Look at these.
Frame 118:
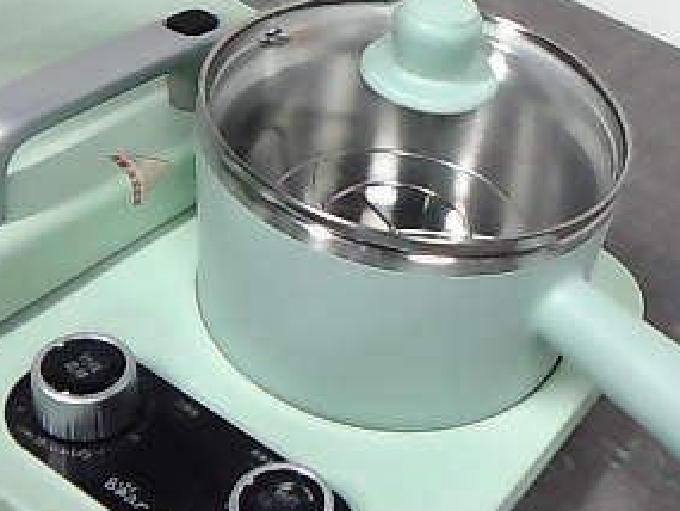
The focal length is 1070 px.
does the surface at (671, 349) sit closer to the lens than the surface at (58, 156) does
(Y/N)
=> Y
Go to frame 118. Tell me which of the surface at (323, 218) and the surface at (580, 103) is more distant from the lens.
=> The surface at (580, 103)
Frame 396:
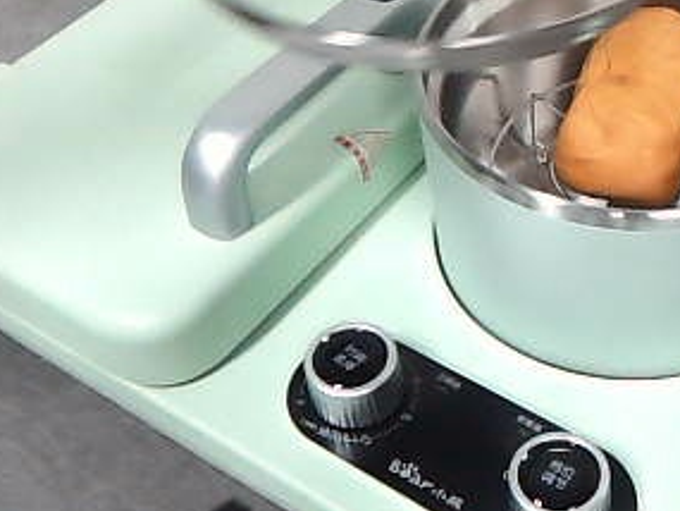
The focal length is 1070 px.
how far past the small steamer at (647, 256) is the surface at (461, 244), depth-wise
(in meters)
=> 0.053 m
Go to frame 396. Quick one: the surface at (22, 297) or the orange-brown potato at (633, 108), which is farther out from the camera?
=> The surface at (22, 297)
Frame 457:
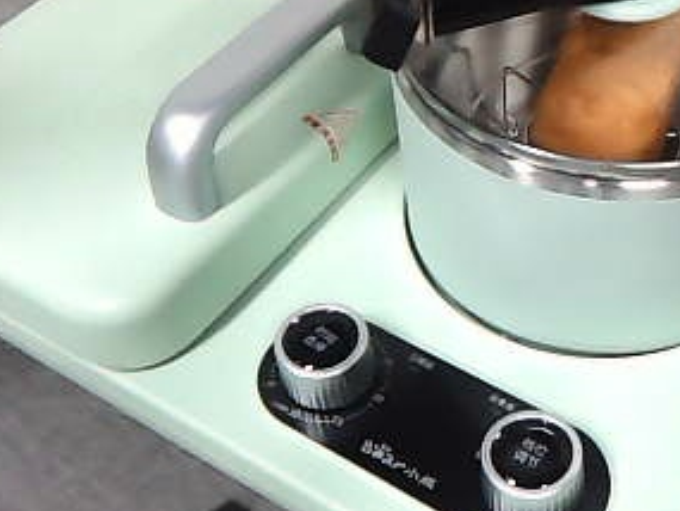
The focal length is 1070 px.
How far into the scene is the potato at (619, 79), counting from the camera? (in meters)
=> 0.353 m
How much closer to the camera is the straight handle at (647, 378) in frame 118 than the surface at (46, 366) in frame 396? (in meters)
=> 0.148 m
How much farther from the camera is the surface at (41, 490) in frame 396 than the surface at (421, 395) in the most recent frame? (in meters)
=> 0.075 m
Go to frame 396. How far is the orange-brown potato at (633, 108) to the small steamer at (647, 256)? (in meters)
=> 0.057 m
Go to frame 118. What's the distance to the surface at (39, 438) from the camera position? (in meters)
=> 0.373 m
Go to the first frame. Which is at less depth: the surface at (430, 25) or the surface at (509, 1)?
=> The surface at (430, 25)
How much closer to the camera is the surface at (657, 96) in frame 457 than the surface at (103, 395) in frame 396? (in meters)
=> 0.078 m
